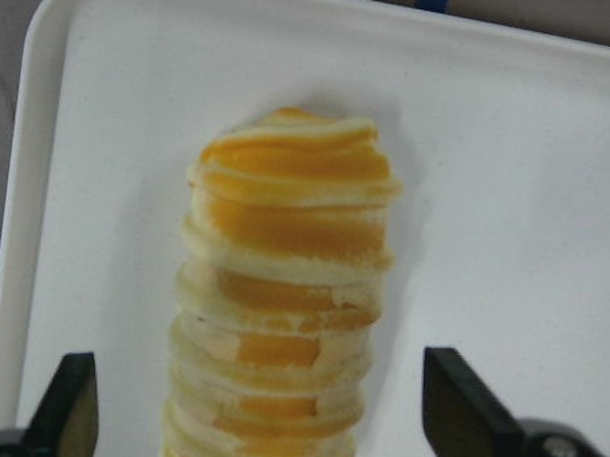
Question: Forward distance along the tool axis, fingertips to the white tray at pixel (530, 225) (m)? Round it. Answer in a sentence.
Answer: Along the gripper's pointing direction, the white tray at pixel (530, 225) lies ahead of the fingertips by 0.05 m.

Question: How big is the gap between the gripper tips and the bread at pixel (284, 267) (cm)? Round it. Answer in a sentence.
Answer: Right now, the bread at pixel (284, 267) is 3 cm from the gripper tips.

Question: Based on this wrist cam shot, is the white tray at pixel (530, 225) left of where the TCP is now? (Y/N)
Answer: N

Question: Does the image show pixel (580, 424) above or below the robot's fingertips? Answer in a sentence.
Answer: In the image, pixel (580, 424) is below the robot's fingertips.

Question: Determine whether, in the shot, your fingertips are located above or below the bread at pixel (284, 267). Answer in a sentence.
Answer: The fingertips appear below the bread at pixel (284, 267) in the shot.

